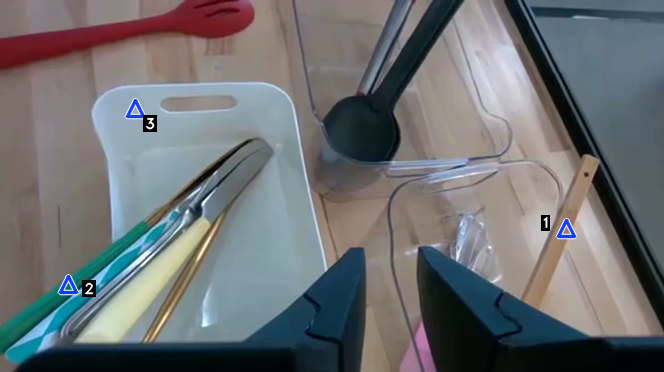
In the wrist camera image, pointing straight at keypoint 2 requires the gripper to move down.
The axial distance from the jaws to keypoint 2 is 3 inches.
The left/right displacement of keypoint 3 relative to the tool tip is 7 inches left.
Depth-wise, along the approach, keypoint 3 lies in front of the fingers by 7 inches.
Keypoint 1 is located 10 inches from the end effector's fingertips.
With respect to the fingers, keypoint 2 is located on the left.
